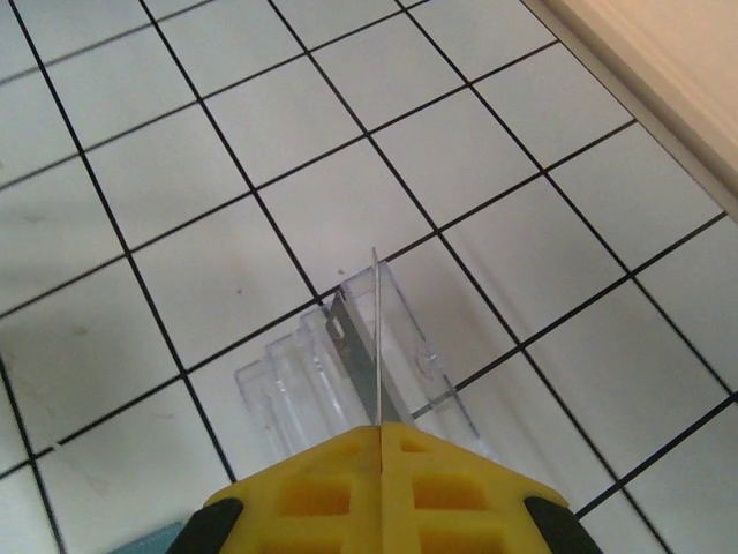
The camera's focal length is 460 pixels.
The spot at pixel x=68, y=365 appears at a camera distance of 30 centimeters.
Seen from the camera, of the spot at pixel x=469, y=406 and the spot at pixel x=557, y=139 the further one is the spot at pixel x=557, y=139.
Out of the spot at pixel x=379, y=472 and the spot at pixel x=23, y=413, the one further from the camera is the spot at pixel x=23, y=413.
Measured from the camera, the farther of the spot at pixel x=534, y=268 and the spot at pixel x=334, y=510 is the spot at pixel x=534, y=268.
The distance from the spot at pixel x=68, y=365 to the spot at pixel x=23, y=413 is 4 centimeters.
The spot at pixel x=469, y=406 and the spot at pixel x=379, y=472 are 24 centimeters apart.
